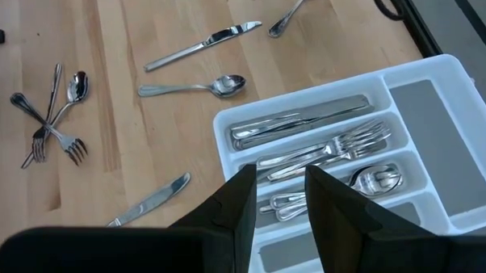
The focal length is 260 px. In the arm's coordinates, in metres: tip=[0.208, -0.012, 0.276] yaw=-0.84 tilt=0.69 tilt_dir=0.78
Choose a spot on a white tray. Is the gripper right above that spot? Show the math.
White tray: at (434, 103)
Where the gripper would land: (273, 205)
Gap right in the image ≈ 0.268 m
Gap up in the image ≈ 0.158 m
Image right, in the arm's axes = (cos(yaw), sin(yaw)) = (cos(-0.84), sin(-0.84)) = (0.667, -0.745)
Image up, in the arm's axes = (-sin(yaw), cos(yaw)) = (0.745, 0.667)
Move = gap right × image right + gap up × image up = 0.268 × (0.667, -0.745) + 0.158 × (0.745, 0.667) = (0.296, -0.094) m
Target = tip + move = (0.208, -0.012) + (0.296, -0.094) = (0.504, -0.106) m
Distance to move = √(0.296² + (-0.094)²) = 0.311 m
Lined up (within 0.02 m)? 0.311 ≥ 0.02, so no
